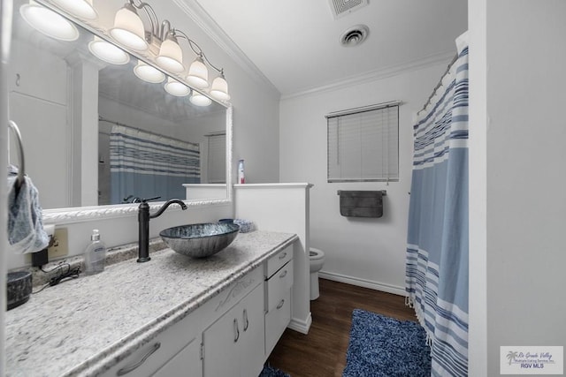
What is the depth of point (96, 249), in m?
0.74
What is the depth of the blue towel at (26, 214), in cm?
38.6
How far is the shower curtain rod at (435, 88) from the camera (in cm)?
113.4
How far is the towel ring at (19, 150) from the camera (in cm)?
35.1
